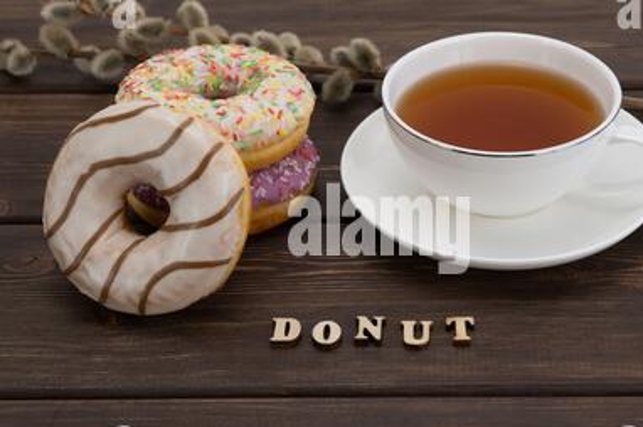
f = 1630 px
Q1. Please work out how wide the white glazed donut at 106,224 is. A rough figure will do.
A1. 90 mm

Q2. Could you tell me how long the donut with sprinkles at 231,96 is in the real world? A rough figure will do.
A2. 82 mm

Q3. I'd like the distance from the camera to the donut with sprinkles at 231,96. A rough figure will do.
A3. 767 mm

